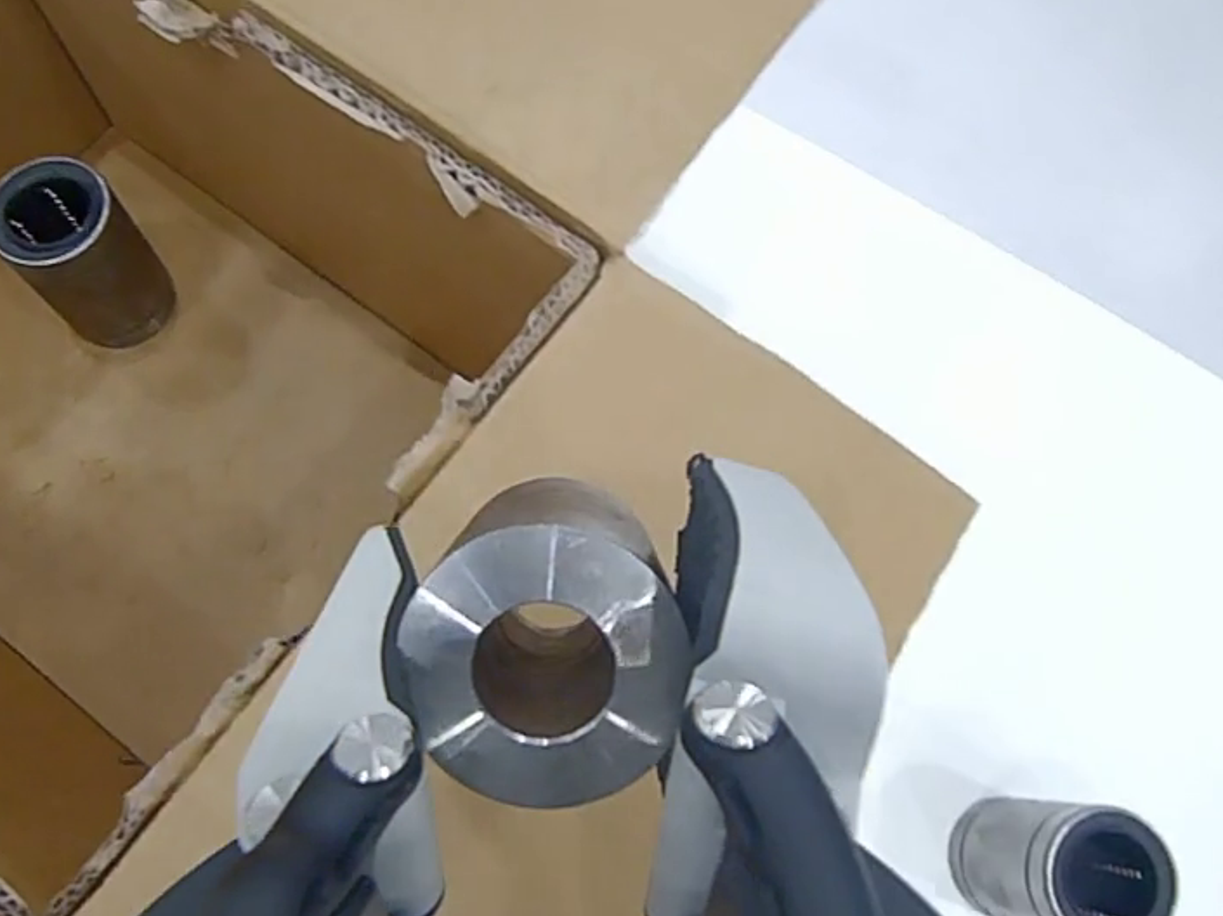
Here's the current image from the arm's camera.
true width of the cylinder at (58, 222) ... 4.8 cm
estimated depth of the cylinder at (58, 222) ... 34.7 cm
